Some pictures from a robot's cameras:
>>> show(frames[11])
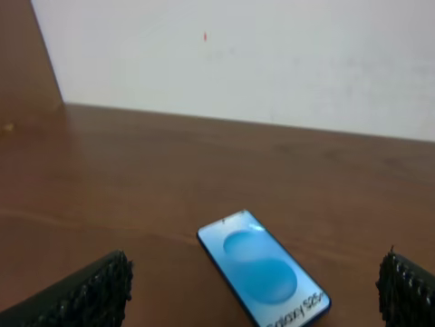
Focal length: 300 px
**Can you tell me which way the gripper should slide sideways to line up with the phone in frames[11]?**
Right.

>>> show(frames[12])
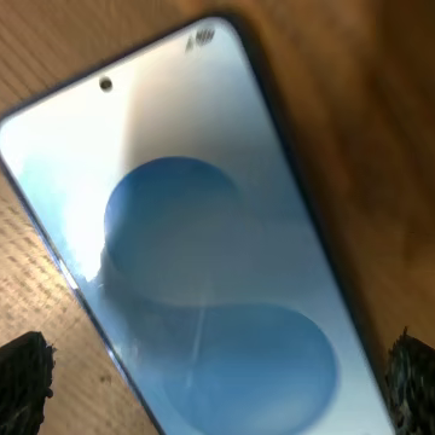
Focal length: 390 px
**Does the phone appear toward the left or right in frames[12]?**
Left.

